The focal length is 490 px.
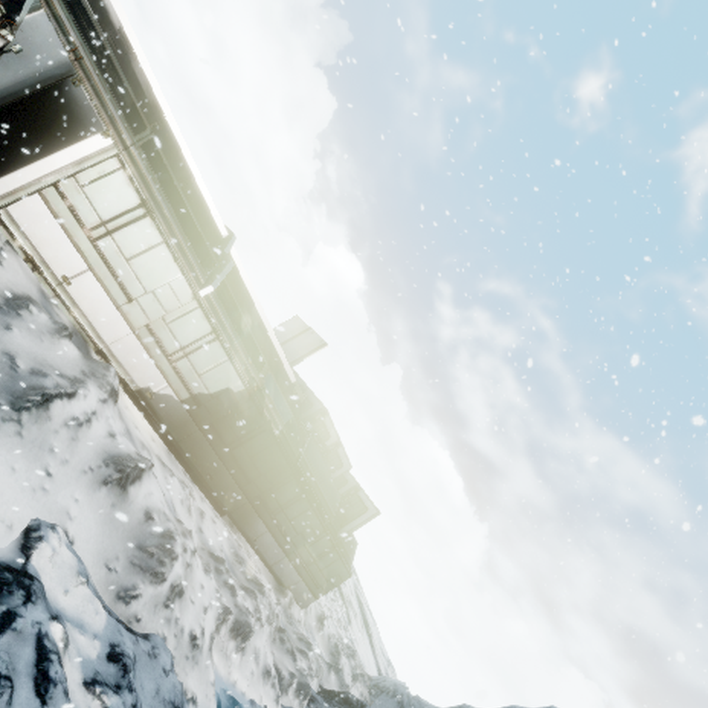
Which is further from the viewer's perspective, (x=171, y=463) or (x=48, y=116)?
(x=171, y=463)

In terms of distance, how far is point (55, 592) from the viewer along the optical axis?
19.6ft

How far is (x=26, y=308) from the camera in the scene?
8484 millimetres

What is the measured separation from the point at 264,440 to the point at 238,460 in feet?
3.36

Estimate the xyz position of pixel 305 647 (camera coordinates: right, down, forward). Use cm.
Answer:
(-181, 1050, 1688)

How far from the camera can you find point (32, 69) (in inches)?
341

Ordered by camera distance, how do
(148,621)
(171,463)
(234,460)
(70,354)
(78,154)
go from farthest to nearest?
(234,460)
(171,463)
(78,154)
(70,354)
(148,621)

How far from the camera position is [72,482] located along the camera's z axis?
7.54 meters

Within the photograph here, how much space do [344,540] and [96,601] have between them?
14.7m

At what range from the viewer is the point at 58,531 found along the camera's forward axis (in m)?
6.72

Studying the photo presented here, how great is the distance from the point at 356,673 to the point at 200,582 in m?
20.7

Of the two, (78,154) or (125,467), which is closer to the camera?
(125,467)

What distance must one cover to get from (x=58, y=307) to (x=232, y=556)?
28.7ft

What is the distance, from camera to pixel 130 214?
10.6m

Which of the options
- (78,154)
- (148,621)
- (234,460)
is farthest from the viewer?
(234,460)

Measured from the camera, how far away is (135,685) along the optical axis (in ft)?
20.4

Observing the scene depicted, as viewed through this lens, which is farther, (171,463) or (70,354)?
(171,463)

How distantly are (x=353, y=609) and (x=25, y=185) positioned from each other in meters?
43.3

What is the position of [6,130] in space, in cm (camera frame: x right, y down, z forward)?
(-676, -431, 908)

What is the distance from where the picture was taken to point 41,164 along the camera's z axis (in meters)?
9.57

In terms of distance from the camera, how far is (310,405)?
18969mm

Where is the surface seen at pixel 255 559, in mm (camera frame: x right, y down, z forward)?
(-3797, 7743, 17781)

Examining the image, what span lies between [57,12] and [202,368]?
8070 millimetres
